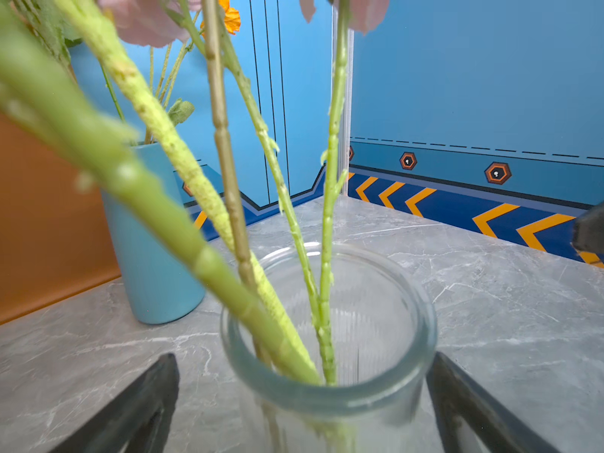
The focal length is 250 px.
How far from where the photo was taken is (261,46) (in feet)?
1.817

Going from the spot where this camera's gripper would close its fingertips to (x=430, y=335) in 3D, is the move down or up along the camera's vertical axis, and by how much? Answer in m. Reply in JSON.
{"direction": "up", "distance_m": 0.021}

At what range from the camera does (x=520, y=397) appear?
24.8 centimetres

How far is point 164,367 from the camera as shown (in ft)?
0.279

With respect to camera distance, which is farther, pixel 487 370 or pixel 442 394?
pixel 487 370

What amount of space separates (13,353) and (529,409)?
57.5cm

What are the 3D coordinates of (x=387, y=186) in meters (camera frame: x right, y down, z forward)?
(0.248, -0.109, 0.735)

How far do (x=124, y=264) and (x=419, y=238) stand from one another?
0.504 metres

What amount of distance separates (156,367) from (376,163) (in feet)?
2.424

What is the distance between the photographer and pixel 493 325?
0.325 metres

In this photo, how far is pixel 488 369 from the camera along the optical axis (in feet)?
0.902

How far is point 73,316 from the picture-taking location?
14.54 inches

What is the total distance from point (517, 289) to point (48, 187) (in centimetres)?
72.0

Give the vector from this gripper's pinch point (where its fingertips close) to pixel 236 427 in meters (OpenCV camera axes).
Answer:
(-0.060, 0.124, 0.143)

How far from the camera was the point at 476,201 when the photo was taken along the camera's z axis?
0.580 metres

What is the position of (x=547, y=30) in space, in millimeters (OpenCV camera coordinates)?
(421, -314, 426)

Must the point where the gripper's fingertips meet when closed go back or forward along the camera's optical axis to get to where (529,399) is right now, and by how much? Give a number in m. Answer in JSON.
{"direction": "forward", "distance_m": 0.152}

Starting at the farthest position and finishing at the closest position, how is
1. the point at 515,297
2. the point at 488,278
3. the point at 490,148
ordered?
1. the point at 490,148
2. the point at 488,278
3. the point at 515,297

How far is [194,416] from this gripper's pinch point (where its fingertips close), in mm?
220

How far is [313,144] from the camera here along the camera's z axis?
73.9cm

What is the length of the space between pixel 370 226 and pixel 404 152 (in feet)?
0.777

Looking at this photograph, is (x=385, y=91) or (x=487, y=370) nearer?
(x=487, y=370)

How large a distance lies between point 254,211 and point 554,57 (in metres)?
0.648

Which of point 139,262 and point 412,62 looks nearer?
point 139,262

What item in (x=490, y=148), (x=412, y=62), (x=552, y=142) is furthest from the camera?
(x=412, y=62)

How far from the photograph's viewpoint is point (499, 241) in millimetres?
498

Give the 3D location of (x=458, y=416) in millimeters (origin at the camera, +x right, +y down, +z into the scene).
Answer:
(49, 56, 81)
